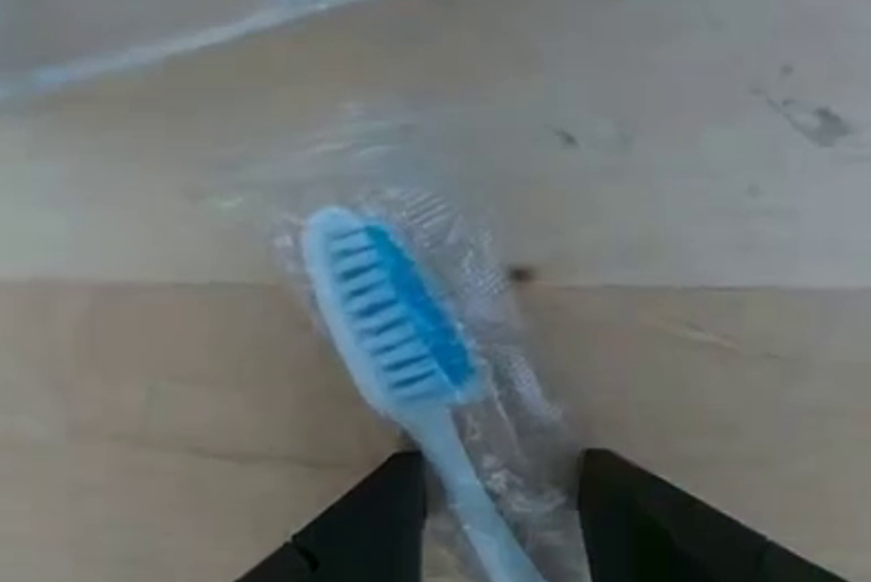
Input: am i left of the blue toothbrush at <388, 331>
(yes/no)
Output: No.
